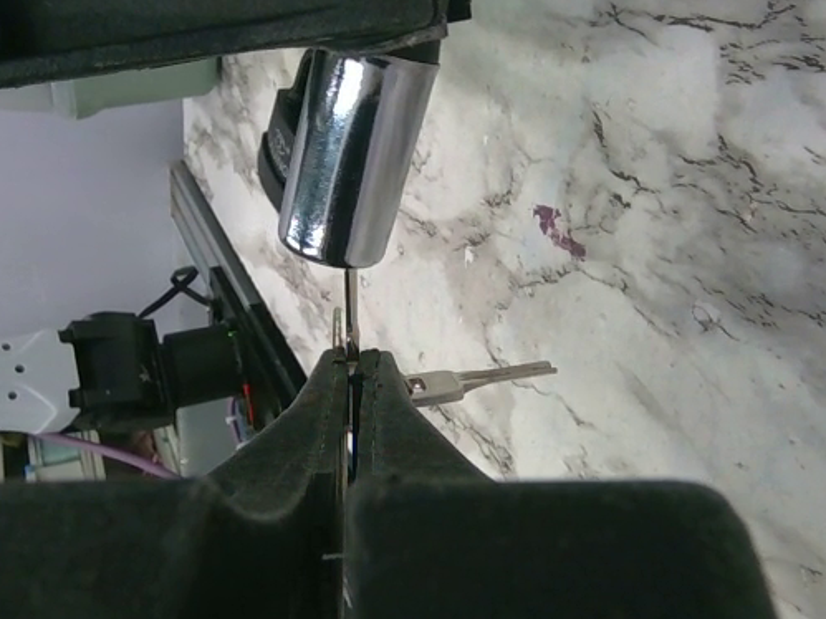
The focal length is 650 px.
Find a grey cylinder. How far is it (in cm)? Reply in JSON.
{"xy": [364, 101], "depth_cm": 10.8}
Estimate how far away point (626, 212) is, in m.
0.18
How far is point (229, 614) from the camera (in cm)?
4.4
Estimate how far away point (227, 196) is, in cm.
55.1
